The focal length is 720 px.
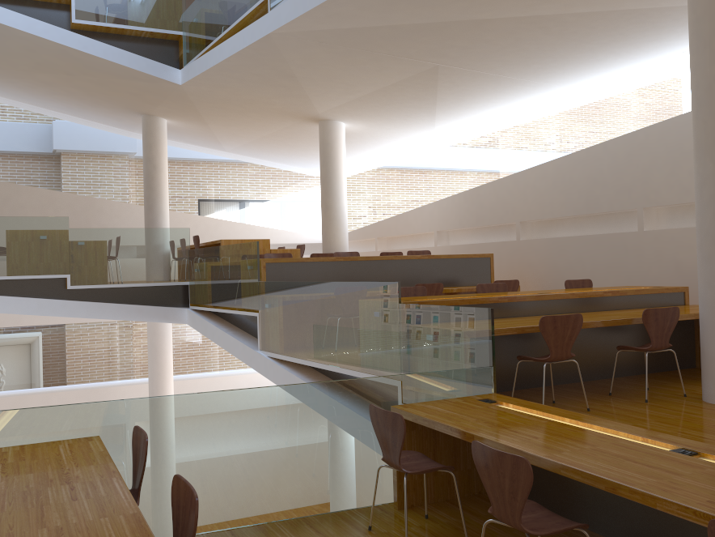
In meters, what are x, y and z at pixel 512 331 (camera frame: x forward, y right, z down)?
(5.10, 1.10, 0.45)

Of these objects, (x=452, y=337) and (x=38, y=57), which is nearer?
(x=452, y=337)

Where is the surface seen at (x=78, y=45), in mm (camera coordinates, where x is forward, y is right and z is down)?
(9653, -3767, -3007)

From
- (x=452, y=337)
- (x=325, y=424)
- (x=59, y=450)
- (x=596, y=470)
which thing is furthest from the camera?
(x=452, y=337)

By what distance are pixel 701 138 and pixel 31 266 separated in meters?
7.98

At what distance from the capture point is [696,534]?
10.6 feet

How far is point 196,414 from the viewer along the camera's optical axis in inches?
156

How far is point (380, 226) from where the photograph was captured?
13914 millimetres

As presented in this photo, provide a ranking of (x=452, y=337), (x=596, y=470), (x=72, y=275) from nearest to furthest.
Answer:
(x=596, y=470)
(x=452, y=337)
(x=72, y=275)

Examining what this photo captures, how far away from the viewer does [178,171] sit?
14.9 metres

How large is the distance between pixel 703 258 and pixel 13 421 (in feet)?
15.2

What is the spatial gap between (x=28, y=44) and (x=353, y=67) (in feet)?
15.6

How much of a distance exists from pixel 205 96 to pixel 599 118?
18.6ft

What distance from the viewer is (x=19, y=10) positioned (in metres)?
9.59

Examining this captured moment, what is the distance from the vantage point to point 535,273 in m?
9.82

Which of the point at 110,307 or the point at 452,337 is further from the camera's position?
the point at 110,307

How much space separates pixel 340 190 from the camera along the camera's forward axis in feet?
37.9

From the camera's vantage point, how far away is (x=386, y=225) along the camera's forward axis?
13.7m

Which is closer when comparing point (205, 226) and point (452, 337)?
point (452, 337)

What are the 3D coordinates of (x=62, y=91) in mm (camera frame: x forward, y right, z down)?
(12017, -4956, -2978)

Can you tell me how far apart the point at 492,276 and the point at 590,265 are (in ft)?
4.05

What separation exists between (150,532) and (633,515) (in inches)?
95.0

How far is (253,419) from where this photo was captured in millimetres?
4065
